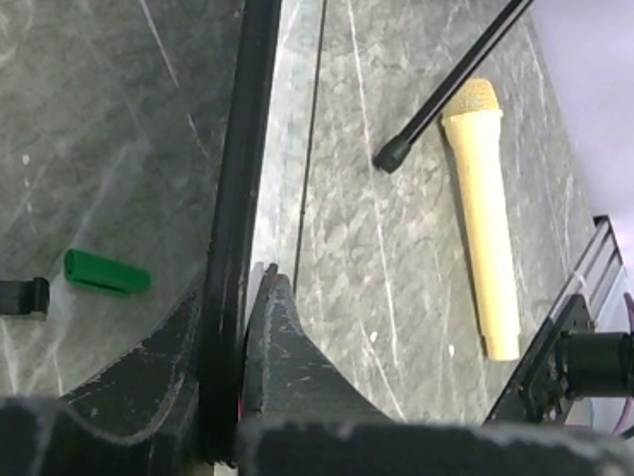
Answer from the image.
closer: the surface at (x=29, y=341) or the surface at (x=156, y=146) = The surface at (x=29, y=341).
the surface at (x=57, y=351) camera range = 10.9 in.
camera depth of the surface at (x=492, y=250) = 22.3 in.
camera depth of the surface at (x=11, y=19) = 11.0 in.
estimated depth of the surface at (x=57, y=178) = 11.3 in.
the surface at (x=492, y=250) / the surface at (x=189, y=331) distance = 19.4 in.
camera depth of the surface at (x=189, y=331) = 4.1 in.
